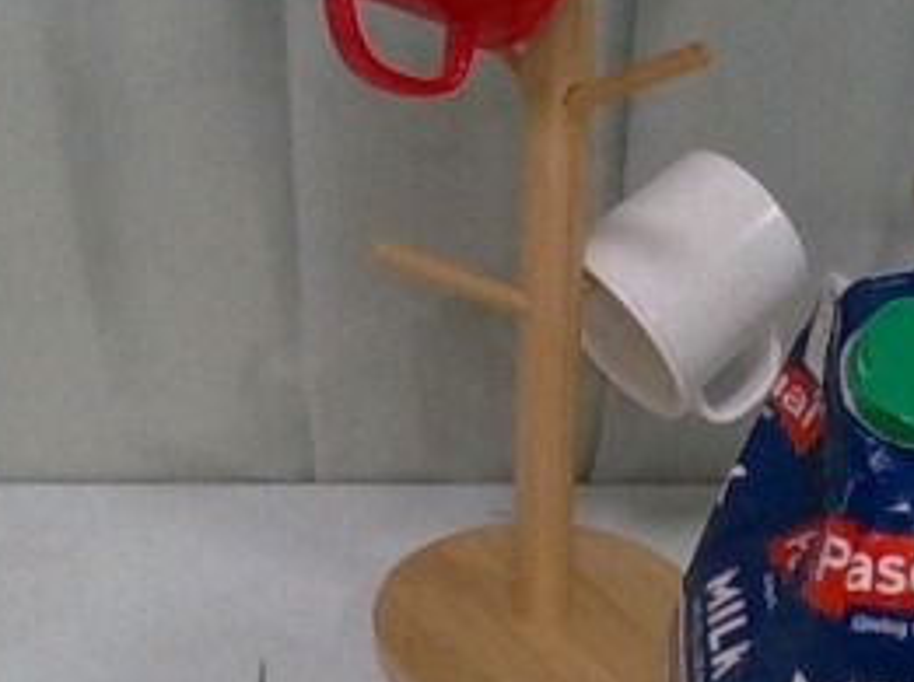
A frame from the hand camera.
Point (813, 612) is 6.2 in above the tabletop.
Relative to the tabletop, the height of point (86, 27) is 8.2 in.
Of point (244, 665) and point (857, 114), point (857, 114) is higher.
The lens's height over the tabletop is 13.1 in.
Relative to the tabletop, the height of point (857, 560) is 6.7 in.
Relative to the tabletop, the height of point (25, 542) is 0.0 in.
